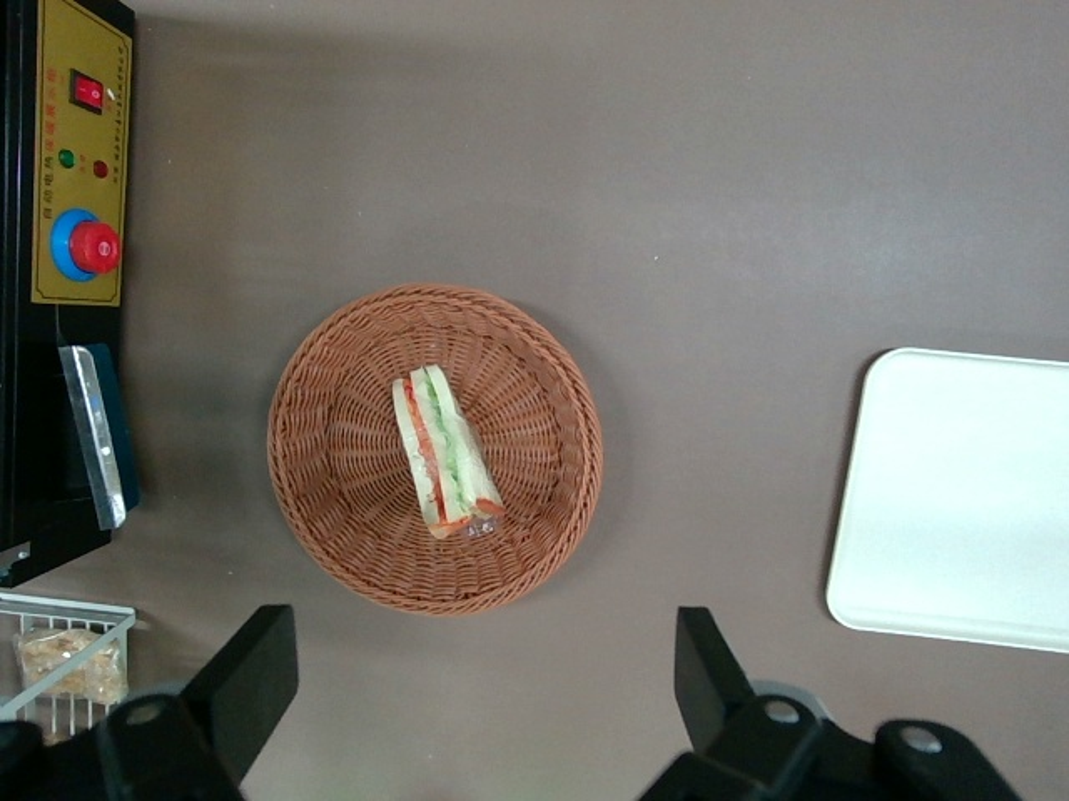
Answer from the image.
If objects are stored in an array ordered by image column, with index 0 at the left, which gets the last index: the sandwich or the red emergency button at (97, 247)?
Answer: the sandwich
Would it be a mistake to say the round reddish-brown wicker basket at (336, 484) is smaller than the sandwich?
Answer: yes
To swap the red emergency button at (97, 247) and the sandwich, which way should someone at the camera slide the red emergency button at (97, 247), left or right?
Answer: right
In the sentence 'the round reddish-brown wicker basket at (336, 484) is ___ than the sandwich', which word makes the sentence false, bigger or smaller?
Answer: smaller
